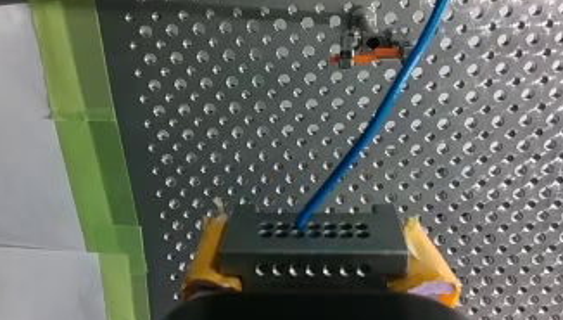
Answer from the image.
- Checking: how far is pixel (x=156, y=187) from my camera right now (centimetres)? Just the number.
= 43.5
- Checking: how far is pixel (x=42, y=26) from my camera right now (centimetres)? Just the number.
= 39.8
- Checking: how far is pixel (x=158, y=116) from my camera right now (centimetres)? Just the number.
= 41.3
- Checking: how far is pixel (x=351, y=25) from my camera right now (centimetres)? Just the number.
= 37.3
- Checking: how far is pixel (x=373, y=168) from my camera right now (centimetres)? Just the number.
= 41.0
